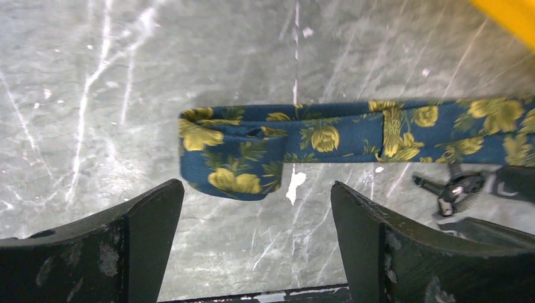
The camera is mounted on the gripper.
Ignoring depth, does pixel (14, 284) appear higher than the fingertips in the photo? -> no
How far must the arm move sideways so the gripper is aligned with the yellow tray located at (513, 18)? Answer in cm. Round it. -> right by 20
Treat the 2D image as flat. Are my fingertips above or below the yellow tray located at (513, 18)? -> below
